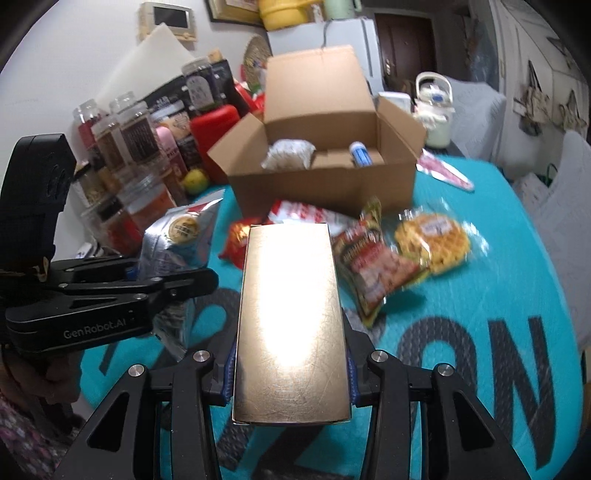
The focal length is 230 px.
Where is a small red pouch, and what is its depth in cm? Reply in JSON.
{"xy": [236, 240], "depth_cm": 26.6}
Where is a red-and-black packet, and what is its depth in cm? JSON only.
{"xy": [373, 266], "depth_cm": 18.2}
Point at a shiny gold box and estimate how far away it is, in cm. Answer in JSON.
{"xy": [290, 314], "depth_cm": 9.2}
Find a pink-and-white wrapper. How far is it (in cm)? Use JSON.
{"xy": [443, 172], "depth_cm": 32.2}
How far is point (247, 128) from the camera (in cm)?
35.5
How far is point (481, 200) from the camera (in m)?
0.26
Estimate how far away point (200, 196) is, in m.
0.43
